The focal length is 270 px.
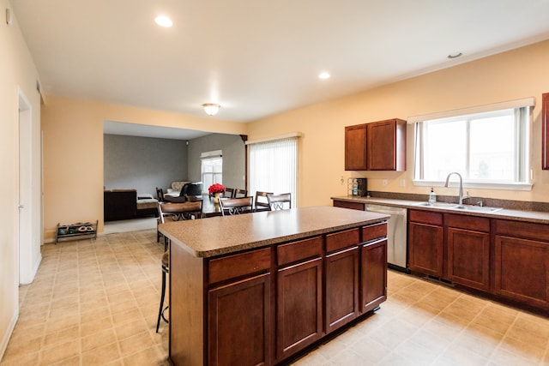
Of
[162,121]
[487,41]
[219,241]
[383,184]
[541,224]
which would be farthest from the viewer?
[162,121]

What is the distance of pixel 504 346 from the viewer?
1.99 m

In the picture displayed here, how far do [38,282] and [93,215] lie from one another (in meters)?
2.30

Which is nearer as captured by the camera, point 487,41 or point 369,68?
point 487,41

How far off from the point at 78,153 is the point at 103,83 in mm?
1726

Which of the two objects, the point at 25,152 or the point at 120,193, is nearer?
the point at 25,152

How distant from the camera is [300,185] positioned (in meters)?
5.61

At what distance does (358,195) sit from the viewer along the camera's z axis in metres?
4.33

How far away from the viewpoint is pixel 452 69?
11.0ft

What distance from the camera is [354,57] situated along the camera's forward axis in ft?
10.5

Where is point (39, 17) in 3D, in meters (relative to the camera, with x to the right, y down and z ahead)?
(-2.11, -1.49, 2.43)

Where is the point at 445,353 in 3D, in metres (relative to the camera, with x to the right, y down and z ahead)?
(1.21, 1.21, 1.92)

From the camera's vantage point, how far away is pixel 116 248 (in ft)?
14.9

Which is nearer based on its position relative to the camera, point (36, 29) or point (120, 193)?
point (36, 29)

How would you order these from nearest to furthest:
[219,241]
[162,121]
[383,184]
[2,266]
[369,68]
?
[219,241] → [2,266] → [369,68] → [383,184] → [162,121]

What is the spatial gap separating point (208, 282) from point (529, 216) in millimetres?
2881

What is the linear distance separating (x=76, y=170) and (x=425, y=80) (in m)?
6.00

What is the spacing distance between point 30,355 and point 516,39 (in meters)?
5.00

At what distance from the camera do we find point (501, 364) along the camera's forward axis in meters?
1.81

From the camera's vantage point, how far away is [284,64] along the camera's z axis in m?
3.42

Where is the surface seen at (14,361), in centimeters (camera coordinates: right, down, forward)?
(-175, 120, 182)

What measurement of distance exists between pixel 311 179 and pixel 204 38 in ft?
10.8

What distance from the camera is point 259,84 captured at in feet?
13.7
